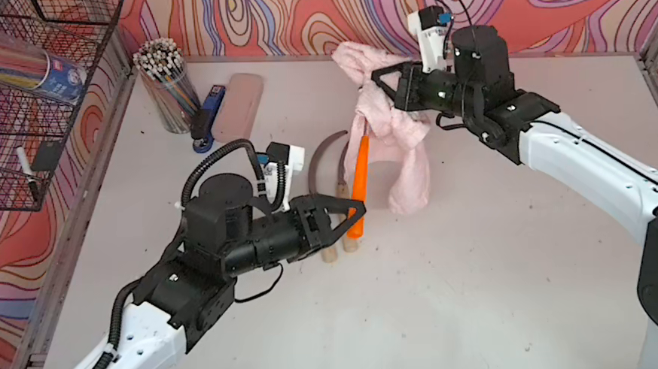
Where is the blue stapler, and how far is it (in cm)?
(214, 93), 111.6 cm
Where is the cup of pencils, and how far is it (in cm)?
(160, 64), 96.6 cm
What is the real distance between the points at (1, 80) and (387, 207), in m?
0.57
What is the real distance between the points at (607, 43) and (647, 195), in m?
0.82
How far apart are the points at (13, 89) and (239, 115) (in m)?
0.44
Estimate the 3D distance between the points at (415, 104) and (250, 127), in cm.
44.3
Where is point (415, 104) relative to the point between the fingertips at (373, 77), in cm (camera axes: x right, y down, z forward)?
5.6, 4.2, -7.9
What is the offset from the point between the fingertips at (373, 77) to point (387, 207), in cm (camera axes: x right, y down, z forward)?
2.2, 20.6, 4.0
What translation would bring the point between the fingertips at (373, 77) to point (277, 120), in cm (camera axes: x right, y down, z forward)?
-19.1, 7.1, 27.1
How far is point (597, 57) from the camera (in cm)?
125.7
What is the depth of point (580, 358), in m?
0.83
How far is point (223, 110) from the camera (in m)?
1.10
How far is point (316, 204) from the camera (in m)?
0.67
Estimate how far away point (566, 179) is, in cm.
59.9
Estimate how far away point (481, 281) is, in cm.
90.5
